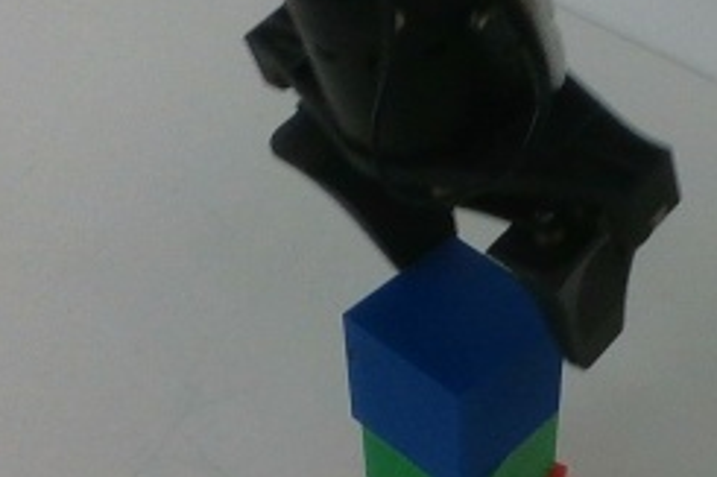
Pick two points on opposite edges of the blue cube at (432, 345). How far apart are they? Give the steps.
Actual size ~ 6.5 cm
Edges: (380, 287), (519, 442)
Apparent size = sqrt((519 - 380)**2 + (442 - 287)**2) = 208 px
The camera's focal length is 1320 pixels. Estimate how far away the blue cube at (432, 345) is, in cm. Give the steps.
Depth = focal length * actual size / apparent size = 1320 * 6.5 / 208 = 41.2 cm
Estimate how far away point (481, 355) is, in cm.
38.2
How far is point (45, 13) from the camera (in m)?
0.753
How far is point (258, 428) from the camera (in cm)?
55.0
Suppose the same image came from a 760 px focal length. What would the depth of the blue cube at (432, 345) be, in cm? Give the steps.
Depth = focal length * actual size / apparent size = 760 * 6.5 / 208 = 23.8 cm
